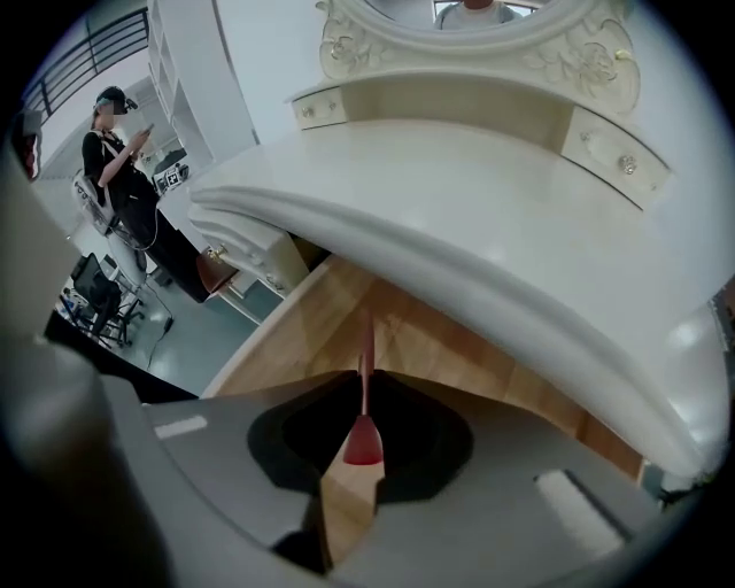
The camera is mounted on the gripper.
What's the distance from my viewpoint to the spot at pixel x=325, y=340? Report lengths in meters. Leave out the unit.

0.162

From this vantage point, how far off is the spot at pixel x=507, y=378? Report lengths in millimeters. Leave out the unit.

129

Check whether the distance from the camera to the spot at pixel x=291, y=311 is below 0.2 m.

Yes

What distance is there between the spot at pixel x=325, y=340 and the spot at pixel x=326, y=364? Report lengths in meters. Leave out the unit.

0.024

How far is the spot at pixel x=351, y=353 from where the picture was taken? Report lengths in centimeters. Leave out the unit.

16.3

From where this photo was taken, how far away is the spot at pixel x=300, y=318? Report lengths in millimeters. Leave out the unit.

123

